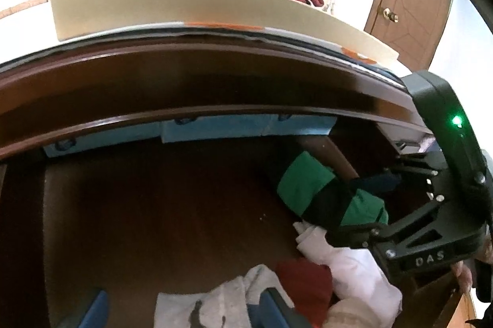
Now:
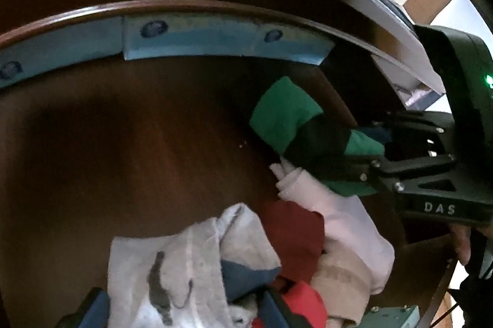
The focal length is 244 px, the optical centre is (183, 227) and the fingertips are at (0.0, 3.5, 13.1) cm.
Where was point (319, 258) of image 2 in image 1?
[329, 308]
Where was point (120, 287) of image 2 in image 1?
[164, 327]
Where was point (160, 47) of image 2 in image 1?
[192, 132]
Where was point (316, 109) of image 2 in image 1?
[328, 178]
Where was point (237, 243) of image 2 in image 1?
[257, 292]
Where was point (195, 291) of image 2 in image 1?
[227, 324]
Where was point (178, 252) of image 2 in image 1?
[212, 300]
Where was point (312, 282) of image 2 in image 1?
[322, 327]
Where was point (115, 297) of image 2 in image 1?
out of view
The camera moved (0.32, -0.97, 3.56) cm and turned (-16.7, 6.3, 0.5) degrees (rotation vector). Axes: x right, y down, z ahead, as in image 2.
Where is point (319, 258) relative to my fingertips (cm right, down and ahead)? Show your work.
Match in image 1: (329, 308)
Lens distortion: too large to triangulate
Depth by eye ~ 14.8 cm
Right of the camera ~ 9.3 cm
Down from the camera ~ 2.2 cm
Offset = (right, down, depth) - fingertips = (9.3, 2.2, 14.8) - (0.0, 3.5, 13.1) = (9.3, -1.3, 1.7) cm
If I closed now, would that point be between the fingertips? no
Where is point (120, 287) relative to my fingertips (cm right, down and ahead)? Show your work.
Match in image 1: (164, 327)
Lens distortion: too large to triangulate
Depth by eye ~ 11.7 cm
Right of the camera ~ -3.2 cm
Down from the camera ~ 3.0 cm
Offset = (right, down, depth) - fingertips = (-3.2, 3.0, 11.7) - (0.0, 3.5, 13.1) = (-3.2, -0.5, -1.4) cm
If I closed now, would that point be between the fingertips? maybe
